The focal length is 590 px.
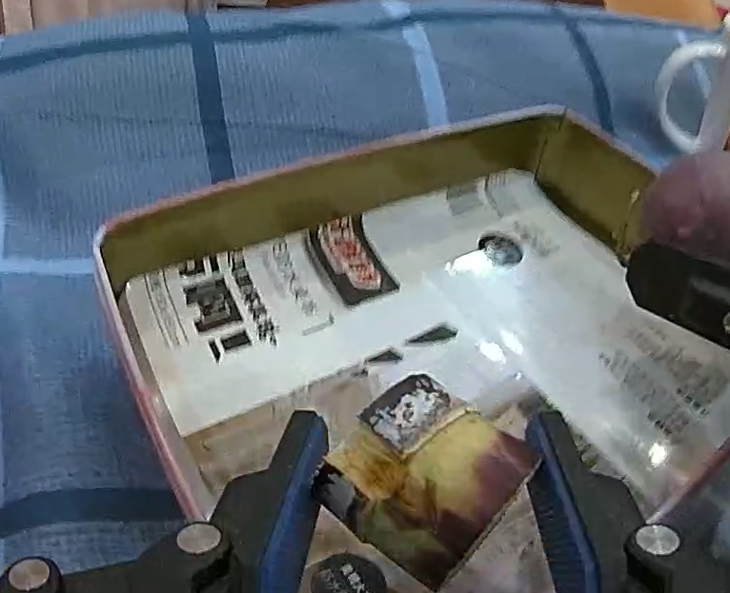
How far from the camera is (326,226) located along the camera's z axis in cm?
21.9

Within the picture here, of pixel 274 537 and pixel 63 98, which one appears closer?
pixel 274 537

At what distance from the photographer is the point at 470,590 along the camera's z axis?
13.8 cm

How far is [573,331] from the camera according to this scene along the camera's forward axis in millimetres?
207

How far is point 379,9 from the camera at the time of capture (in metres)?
0.280

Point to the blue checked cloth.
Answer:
[54, 136]

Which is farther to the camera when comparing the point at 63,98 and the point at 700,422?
the point at 63,98

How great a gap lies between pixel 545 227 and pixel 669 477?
4.97 inches

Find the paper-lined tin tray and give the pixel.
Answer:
(321, 179)

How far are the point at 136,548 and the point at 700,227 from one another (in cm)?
16.7

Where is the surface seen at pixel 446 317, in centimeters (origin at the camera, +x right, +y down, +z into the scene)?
(2.9, 0.8, 20.7)

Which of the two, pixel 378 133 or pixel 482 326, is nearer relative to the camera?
pixel 482 326

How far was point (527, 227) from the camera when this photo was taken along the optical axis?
0.248 m

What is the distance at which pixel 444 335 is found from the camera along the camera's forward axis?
0.201m

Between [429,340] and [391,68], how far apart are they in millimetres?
142

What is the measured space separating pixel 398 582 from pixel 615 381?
104 mm

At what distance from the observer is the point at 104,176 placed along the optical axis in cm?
22.7

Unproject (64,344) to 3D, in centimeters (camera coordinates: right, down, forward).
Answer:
(-10.3, 1.7, 18.1)

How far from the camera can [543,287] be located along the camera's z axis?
22.2cm
